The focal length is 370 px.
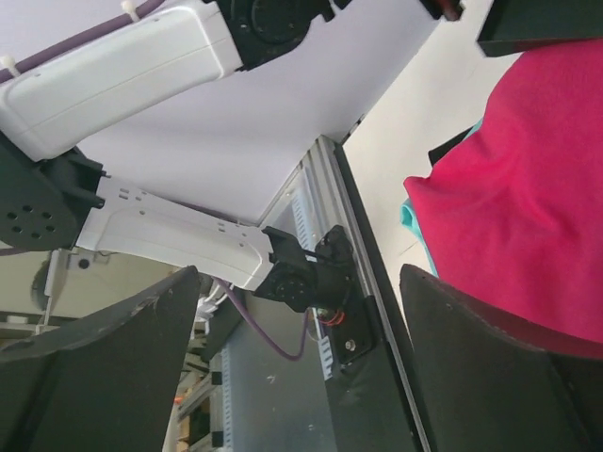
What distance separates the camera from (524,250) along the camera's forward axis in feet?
0.693

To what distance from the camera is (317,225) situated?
0.628 metres

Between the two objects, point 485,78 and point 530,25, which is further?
point 485,78

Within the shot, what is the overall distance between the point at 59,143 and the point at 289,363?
18.28 inches

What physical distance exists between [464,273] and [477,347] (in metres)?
0.166

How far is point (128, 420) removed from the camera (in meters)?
0.089

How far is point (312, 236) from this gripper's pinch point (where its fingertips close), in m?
0.487

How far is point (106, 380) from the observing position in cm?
7.9

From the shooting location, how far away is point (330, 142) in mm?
690

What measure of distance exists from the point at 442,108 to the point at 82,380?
0.471m

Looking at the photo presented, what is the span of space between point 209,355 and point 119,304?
84.7 centimetres

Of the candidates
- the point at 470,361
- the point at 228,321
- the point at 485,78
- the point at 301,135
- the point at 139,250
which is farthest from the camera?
the point at 228,321

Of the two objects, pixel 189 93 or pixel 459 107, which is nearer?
pixel 459 107

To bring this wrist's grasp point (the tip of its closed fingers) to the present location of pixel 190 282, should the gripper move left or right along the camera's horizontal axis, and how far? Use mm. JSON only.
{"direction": "left", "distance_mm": 40}

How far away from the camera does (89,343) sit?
0.075m

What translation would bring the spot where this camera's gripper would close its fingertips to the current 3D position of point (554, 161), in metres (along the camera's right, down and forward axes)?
(0.144, -0.057, 0.057)

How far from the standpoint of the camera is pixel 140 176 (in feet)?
2.312

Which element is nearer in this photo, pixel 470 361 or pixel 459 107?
pixel 470 361

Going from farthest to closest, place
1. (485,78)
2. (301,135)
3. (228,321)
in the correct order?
(228,321), (301,135), (485,78)

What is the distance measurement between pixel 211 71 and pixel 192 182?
1.600 feet

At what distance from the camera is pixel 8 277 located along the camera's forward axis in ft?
7.200

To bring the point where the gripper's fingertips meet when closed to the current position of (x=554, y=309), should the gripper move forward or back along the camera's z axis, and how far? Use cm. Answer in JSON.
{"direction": "forward", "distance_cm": 3.9}

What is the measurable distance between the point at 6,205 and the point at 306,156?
519mm

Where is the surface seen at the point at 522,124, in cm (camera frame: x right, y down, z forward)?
(13.9, -6.7, 22.9)

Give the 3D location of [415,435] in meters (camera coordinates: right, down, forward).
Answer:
(0.116, 0.212, 0.377)

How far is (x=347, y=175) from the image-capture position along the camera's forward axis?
61.5 centimetres

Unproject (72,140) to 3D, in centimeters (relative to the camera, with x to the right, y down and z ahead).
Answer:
(-17.5, -6.9, 27.7)
